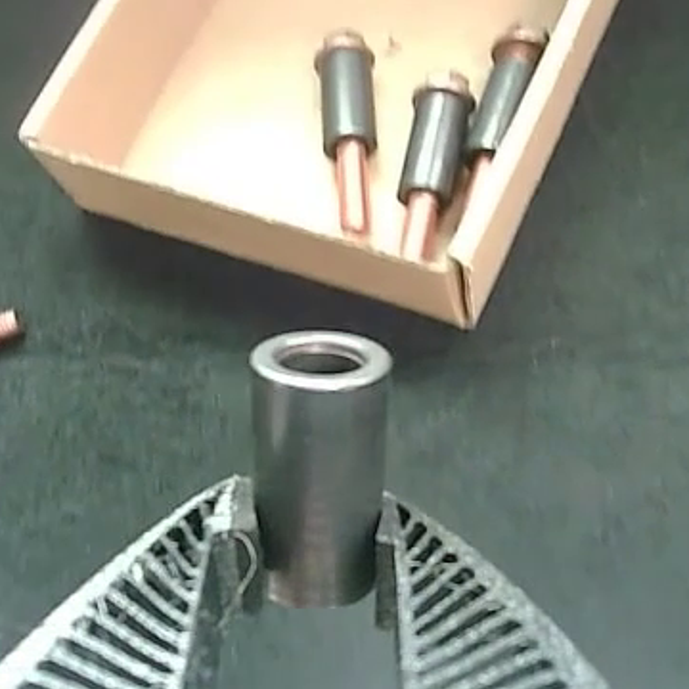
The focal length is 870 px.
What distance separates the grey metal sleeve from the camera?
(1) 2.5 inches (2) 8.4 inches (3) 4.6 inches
(3)
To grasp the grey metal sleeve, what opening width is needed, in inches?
0.7 inches
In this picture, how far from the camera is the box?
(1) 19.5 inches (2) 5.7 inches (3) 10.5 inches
(3)
